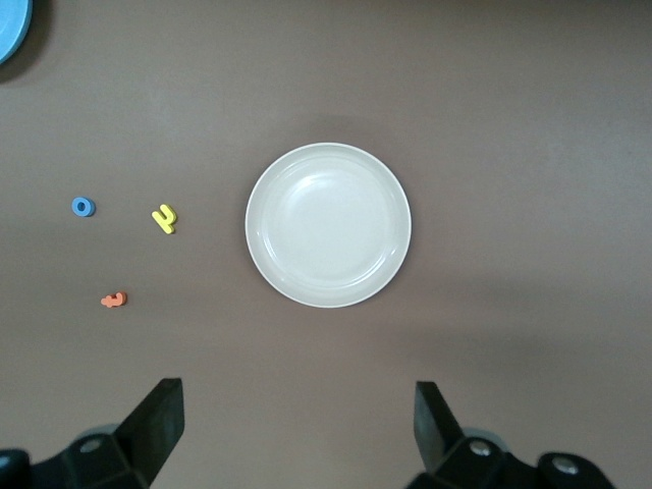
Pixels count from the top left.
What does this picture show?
A plain greyish-brown surface holds a white plate, three small colourful pieces and part of a blue round object, with dark gripper fingers at the bottom edge.
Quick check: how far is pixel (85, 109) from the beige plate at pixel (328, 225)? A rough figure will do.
34 centimetres.
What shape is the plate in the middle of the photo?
Round
